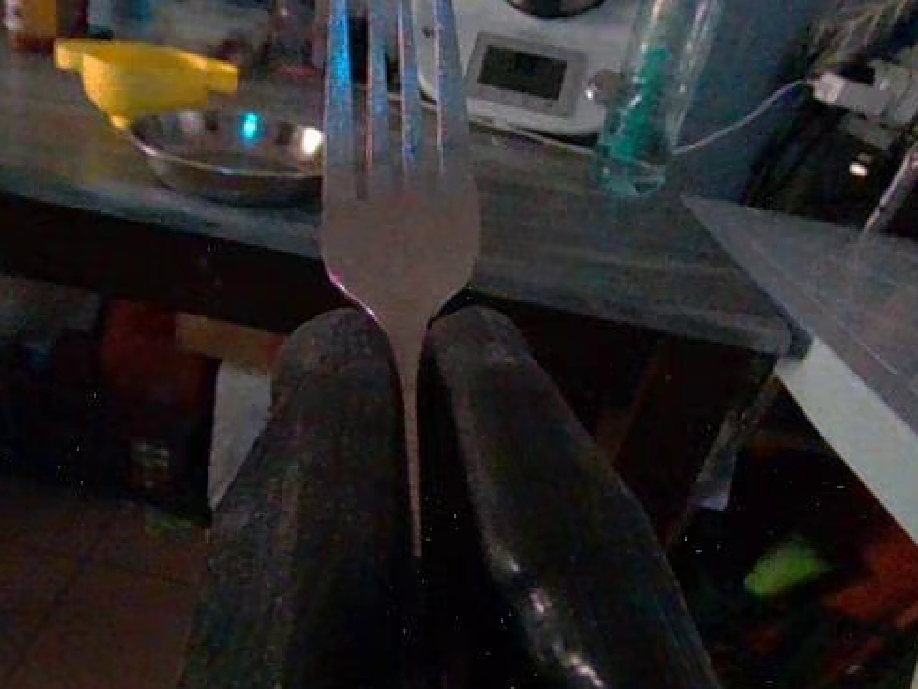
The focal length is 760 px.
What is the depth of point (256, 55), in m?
0.875
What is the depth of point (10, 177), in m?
0.489
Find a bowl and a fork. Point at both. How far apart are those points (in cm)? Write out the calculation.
Bowl: pixel (128, 79), depth ≈ 56.5 cm
Fork: pixel (400, 211), depth ≈ 11.2 cm
Gap in the image plane ≈ 23.1 cm
Depth gap = 56.5 - 11.2 = 45.3 cm
Total distance = √(gap in the image plane² + depth gap²) = √(23.1² + 45.3²) = 50.8 cm
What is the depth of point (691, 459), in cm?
51.4
